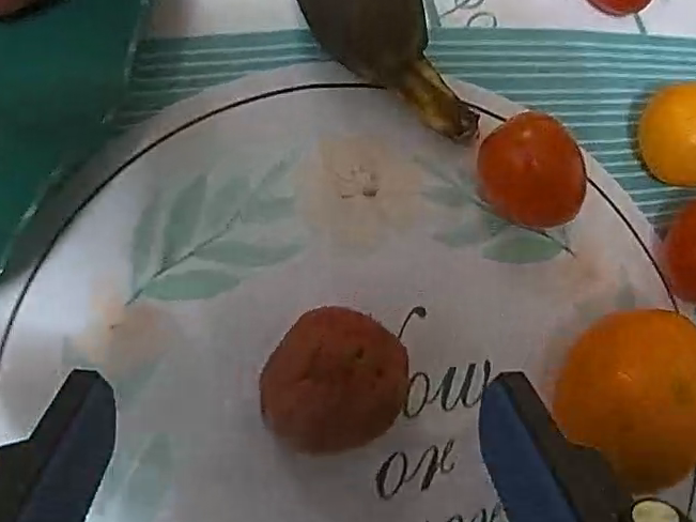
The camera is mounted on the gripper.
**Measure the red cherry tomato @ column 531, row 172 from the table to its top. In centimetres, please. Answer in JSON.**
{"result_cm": 2.5}

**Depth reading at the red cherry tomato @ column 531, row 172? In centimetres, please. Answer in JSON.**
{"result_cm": 15.1}

